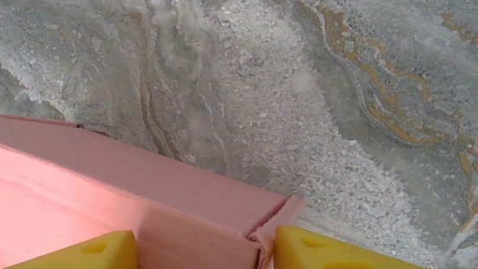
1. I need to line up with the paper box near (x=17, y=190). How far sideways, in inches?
left: 2.4
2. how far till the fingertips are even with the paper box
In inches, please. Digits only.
0.8
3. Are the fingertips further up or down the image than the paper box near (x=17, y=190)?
down
